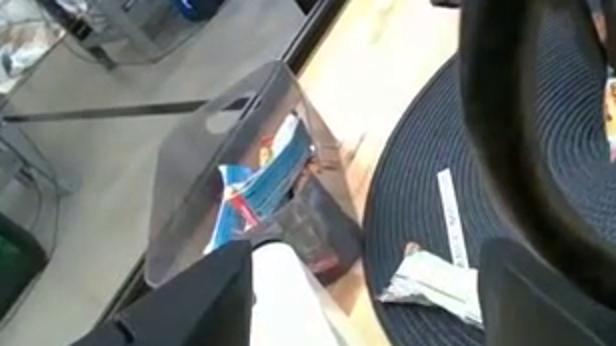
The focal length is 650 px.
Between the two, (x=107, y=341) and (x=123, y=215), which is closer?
(x=107, y=341)

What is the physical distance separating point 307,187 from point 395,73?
170 millimetres

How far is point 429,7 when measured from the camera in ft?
2.034

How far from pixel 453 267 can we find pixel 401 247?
0.206 ft

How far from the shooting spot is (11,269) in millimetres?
2540

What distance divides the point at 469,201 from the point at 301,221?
11.4cm

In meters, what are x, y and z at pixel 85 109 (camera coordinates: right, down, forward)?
(-1.253, -0.361, 3.635)

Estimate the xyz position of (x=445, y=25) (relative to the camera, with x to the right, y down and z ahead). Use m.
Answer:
(0.124, -0.134, 0.581)

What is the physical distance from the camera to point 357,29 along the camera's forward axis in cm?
67.4

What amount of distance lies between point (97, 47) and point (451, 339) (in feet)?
11.883

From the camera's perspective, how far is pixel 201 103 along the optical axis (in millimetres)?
2759

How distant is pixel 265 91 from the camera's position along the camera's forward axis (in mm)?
557

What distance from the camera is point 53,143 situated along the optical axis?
3.562 metres

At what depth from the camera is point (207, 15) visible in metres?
3.369

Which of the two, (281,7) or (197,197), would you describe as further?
(281,7)

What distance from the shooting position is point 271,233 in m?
0.450

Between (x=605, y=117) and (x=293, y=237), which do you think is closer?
(x=605, y=117)

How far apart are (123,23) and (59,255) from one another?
132.4 cm

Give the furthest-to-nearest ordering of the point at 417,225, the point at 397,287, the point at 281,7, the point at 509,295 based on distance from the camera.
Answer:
the point at 281,7, the point at 417,225, the point at 397,287, the point at 509,295

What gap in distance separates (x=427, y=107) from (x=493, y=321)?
1.416 feet

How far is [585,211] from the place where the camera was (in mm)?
365

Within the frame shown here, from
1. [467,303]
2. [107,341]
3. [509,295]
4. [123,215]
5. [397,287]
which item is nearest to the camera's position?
[107,341]

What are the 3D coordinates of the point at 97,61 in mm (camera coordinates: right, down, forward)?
(-1321, -702, 4042)
